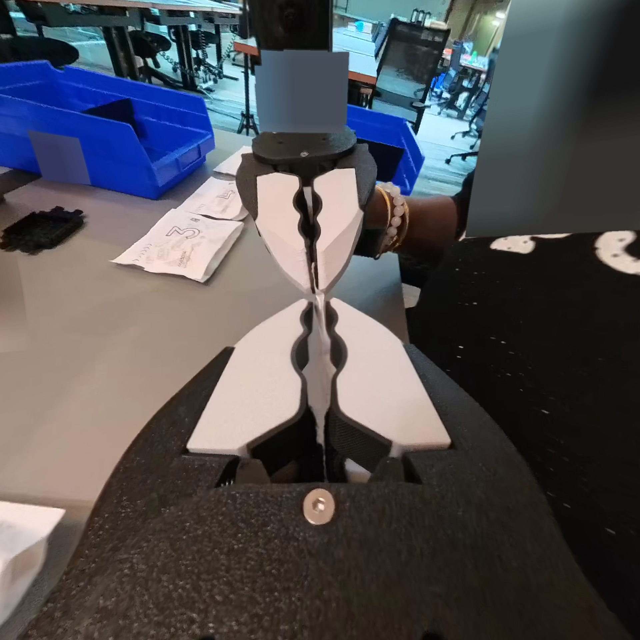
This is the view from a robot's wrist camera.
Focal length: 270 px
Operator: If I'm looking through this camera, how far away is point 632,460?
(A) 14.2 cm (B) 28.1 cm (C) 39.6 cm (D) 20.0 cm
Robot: (A) 14.2 cm
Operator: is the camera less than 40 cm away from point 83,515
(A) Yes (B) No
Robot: (A) Yes
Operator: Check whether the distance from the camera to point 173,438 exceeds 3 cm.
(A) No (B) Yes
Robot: (B) Yes
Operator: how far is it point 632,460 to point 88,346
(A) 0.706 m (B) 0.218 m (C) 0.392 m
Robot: (C) 0.392 m
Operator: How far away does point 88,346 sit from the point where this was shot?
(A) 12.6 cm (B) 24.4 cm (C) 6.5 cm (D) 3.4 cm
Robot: (B) 24.4 cm
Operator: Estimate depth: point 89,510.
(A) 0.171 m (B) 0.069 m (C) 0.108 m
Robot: (A) 0.171 m
